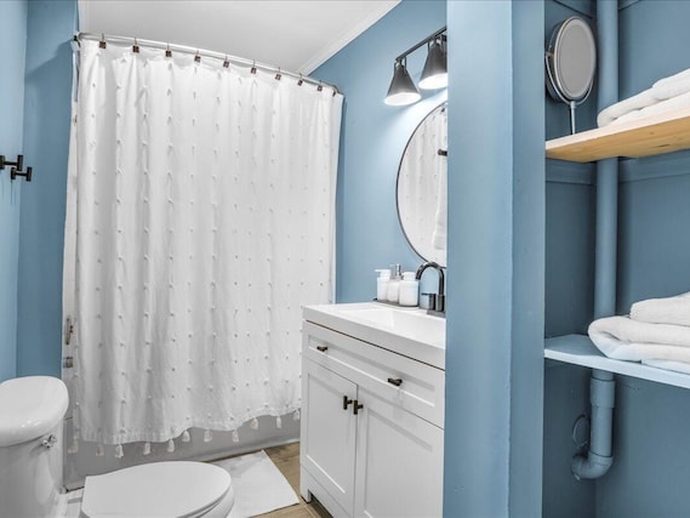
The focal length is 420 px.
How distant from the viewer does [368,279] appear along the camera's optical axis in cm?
244

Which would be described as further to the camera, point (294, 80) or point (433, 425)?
point (294, 80)

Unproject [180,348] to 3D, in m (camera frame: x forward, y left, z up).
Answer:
(2.17, 0.84, -0.46)

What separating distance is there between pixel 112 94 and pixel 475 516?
2.27 meters

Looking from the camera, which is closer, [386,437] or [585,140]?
[585,140]

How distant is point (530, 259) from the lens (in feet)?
3.18

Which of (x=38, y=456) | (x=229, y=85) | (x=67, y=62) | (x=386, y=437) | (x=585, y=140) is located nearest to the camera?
(x=585, y=140)

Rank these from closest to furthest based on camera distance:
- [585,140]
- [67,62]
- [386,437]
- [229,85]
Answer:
[585,140], [386,437], [67,62], [229,85]

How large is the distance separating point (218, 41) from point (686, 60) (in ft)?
8.20

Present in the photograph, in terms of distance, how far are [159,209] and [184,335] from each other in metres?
0.65

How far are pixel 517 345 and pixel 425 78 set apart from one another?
130cm

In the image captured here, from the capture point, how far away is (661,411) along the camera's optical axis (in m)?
1.07

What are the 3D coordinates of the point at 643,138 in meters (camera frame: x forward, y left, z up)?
(0.90, -0.65, 0.26)

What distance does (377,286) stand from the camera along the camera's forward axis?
2.23m

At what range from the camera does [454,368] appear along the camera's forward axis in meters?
1.10

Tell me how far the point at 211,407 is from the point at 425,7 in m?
2.27

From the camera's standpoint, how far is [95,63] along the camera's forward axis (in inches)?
79.1

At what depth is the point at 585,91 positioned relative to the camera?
109 cm

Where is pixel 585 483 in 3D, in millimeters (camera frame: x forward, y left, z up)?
(1198, -693, -647)

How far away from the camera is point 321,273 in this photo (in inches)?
101

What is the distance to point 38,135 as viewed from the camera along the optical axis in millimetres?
1885

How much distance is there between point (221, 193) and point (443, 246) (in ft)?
3.93

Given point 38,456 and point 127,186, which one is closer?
point 38,456
